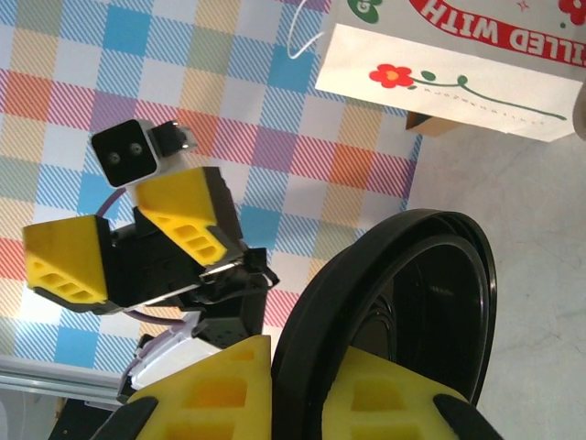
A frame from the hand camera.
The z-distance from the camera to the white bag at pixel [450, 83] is 320 millimetres.
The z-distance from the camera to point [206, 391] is 70 millimetres.
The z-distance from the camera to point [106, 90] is 754 millimetres.
